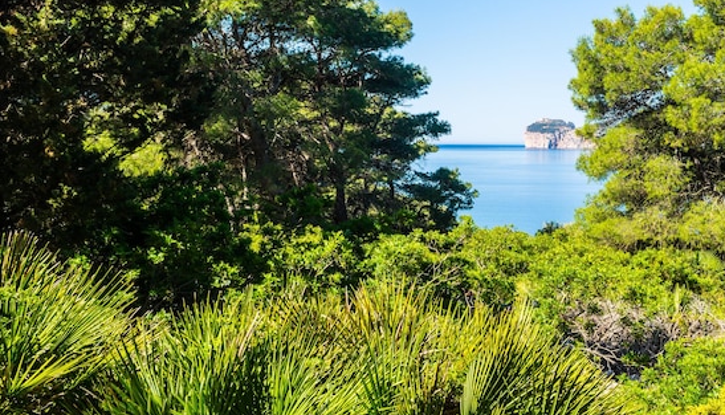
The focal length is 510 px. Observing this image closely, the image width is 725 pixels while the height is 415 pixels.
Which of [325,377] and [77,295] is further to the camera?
[77,295]

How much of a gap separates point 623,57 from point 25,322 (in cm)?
1801

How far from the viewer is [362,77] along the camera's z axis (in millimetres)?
21095

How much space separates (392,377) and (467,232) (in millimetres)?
6743

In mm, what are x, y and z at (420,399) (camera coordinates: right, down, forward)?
(386, 1264, 3338)

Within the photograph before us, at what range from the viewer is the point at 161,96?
9.56 m

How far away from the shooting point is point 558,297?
297 inches

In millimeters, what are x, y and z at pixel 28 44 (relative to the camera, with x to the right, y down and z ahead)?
(-4871, -2384, 7585)

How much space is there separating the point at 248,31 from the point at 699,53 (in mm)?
14163

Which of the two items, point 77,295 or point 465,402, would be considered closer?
point 465,402

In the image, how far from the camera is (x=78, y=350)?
3.69 meters

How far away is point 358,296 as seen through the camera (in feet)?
15.8

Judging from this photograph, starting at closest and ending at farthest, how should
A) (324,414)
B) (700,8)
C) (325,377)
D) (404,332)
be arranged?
(324,414), (325,377), (404,332), (700,8)

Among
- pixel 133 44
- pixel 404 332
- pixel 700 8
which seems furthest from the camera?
pixel 700 8

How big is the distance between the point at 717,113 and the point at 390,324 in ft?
48.6

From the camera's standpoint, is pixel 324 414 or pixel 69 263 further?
pixel 69 263

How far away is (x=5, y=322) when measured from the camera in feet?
11.8

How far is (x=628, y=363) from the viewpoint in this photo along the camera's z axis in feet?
21.9

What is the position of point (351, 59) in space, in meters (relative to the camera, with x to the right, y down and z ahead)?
(-0.38, -5.54, 18.87)

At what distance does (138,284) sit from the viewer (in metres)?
7.66

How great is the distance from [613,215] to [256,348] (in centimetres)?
1746

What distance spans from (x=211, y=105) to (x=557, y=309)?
8002mm

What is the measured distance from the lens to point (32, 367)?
11.4 feet
